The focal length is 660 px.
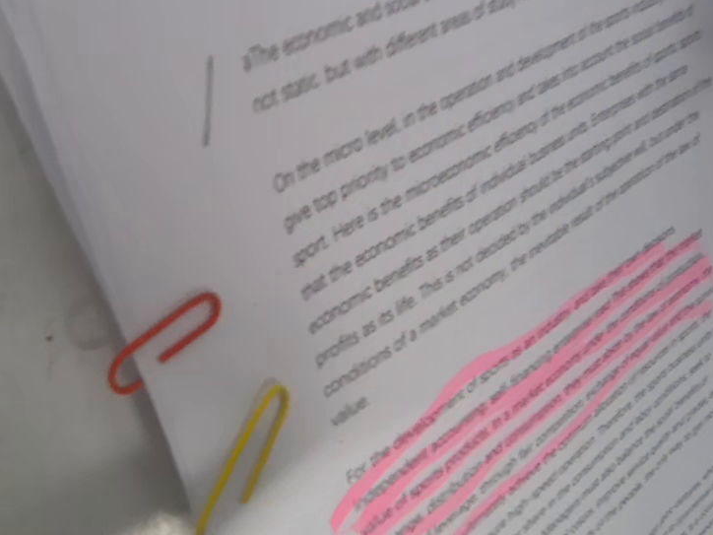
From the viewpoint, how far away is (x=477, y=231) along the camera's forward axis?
15.1cm

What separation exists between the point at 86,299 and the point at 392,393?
2.72 inches

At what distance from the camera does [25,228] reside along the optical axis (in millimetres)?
86

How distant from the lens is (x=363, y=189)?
0.420ft

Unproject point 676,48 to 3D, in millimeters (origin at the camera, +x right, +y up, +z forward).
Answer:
(77, 52, 195)

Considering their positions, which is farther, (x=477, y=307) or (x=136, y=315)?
(x=477, y=307)

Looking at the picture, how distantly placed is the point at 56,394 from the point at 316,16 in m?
0.07

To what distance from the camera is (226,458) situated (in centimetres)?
11.3

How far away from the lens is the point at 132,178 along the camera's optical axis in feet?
0.31

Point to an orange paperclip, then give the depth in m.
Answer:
(164,340), 0.102 m

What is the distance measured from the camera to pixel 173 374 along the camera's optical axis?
0.340 feet

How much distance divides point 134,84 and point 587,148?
11.7cm

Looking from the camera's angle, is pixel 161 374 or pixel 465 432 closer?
pixel 161 374

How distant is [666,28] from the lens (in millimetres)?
191

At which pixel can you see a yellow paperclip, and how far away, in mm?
(245, 459), 116 mm

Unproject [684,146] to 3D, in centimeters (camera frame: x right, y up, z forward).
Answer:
(8.4, 3.0, 20.5)

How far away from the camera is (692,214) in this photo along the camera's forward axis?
21.3cm

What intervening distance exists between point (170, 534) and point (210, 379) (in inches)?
1.02

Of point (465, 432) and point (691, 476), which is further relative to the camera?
point (691, 476)
